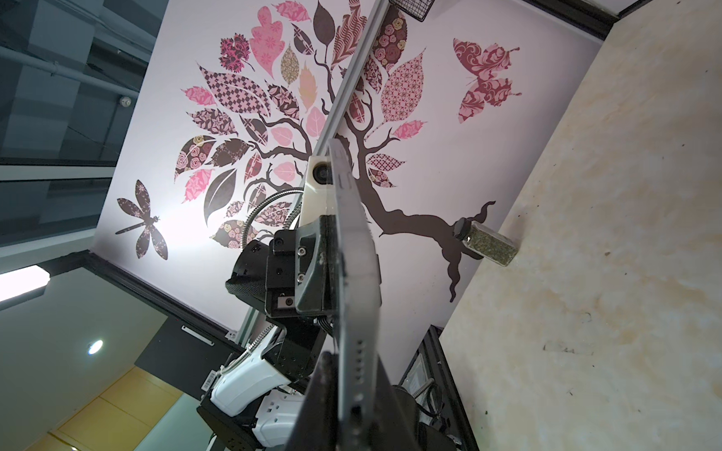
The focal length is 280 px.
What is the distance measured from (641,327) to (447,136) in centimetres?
47.5

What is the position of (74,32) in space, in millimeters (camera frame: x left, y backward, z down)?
(1856, -1632, -1167)

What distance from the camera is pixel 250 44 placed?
641mm

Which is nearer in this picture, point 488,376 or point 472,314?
point 488,376

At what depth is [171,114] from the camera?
2.237 feet

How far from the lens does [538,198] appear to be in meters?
0.532

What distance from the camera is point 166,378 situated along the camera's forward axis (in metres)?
0.821

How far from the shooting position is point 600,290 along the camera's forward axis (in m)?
0.343

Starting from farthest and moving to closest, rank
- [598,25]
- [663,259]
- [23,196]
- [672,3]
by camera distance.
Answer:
[23,196], [598,25], [672,3], [663,259]

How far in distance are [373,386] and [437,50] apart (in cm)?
71.5

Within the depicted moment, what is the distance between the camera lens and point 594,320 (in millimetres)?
335

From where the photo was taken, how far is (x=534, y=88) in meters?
0.625

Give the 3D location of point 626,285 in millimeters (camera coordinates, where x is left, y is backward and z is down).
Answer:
(-283, -316, 59)

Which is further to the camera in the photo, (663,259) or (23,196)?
(23,196)

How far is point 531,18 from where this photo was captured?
1.969ft

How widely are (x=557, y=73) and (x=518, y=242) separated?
0.383 m

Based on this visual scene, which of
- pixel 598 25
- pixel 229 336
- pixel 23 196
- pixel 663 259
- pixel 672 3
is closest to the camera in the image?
pixel 663 259

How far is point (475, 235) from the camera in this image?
524 millimetres

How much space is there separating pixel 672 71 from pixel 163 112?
0.976 meters

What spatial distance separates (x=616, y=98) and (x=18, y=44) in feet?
8.965

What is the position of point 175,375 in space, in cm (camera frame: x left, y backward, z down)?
(54.8, -82.6, 41.1)

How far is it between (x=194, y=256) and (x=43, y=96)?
204.6 cm
